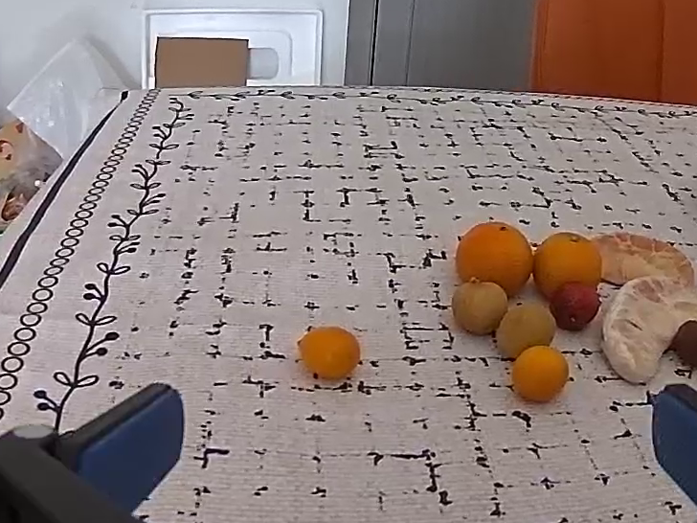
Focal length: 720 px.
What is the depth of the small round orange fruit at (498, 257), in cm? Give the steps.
Actual span ≈ 4.1 cm
Opposite edges: (458, 243), (531, 268)
Span in pixels = √((531 − 458)² + (268 − 243)²) = 77 px
Depth = focal length × actual span / span in pixels = 720 × 4.1 / 77 = 38.3 cm
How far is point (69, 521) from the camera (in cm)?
6.8
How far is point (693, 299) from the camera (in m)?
0.371
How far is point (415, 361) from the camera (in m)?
0.329
